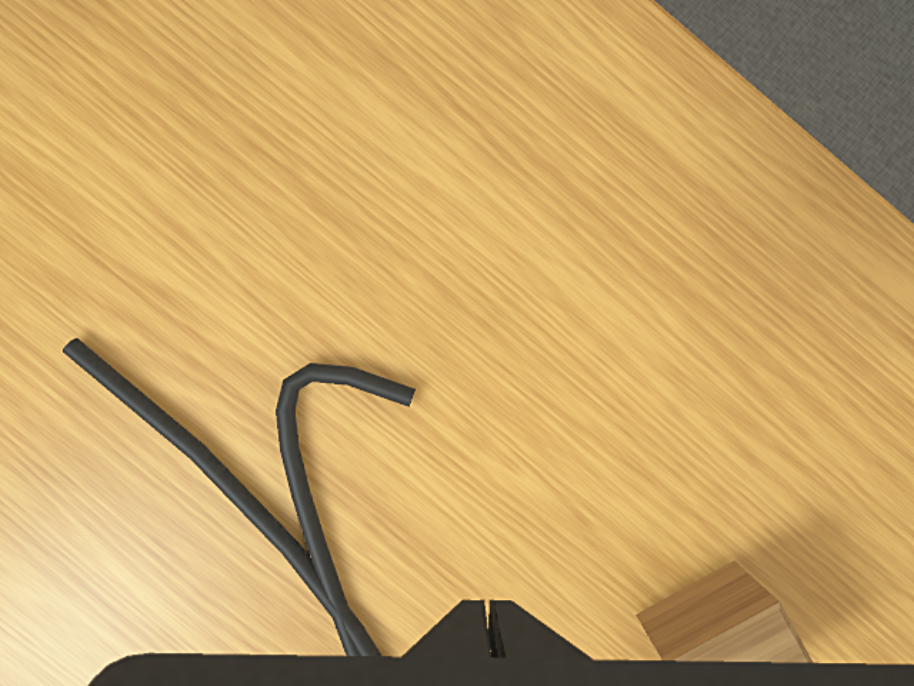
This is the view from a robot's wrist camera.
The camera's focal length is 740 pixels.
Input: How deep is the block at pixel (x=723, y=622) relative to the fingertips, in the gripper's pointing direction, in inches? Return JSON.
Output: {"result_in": 2.4}
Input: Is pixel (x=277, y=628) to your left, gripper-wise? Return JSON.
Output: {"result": true}
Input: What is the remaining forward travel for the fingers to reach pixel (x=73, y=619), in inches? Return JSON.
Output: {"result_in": 3.6}
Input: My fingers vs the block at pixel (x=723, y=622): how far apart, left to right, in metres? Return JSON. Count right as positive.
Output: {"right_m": 0.066}
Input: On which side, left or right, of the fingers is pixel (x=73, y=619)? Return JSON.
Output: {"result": "left"}
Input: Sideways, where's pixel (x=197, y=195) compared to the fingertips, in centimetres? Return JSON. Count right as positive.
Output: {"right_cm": -7.7}
